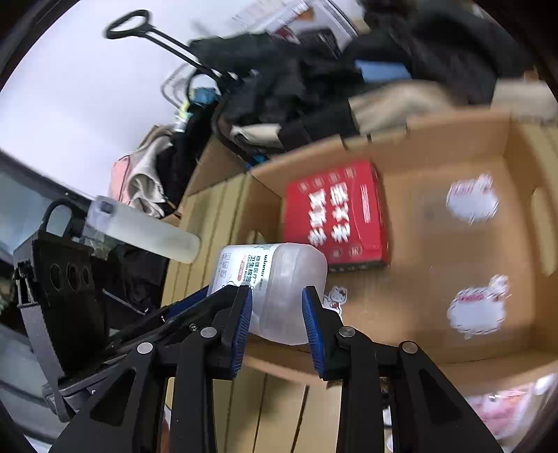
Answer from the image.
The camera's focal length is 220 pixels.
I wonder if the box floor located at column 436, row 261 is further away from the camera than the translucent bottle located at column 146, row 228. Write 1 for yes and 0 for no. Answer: 0
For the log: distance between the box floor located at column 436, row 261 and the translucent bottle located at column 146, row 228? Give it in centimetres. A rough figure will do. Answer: Around 41 cm, point to point.
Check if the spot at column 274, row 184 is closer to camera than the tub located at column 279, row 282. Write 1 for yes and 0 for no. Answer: 0
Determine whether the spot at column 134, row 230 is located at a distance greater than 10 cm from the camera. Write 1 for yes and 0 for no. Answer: 1
